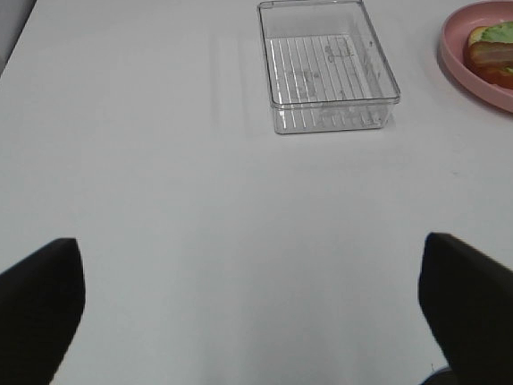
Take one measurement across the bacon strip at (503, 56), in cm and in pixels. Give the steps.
Physical span: about 2.9 cm
Edge pixels: (503, 67), (504, 43)
Span in pixels = sqrt((504 - 503)^2 + (67 - 43)^2) = 24 px
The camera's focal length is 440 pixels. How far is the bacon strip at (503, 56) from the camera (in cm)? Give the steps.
Depth = focal length * physical span / span in pixels = 440 * 2.9 / 24 = 53.2 cm
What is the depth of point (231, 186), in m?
0.44
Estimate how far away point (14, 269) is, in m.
0.10
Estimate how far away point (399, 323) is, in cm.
35.0
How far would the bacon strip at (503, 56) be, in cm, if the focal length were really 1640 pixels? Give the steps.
Depth = focal length * physical span / span in pixels = 1640 * 2.9 / 24 = 198.2 cm
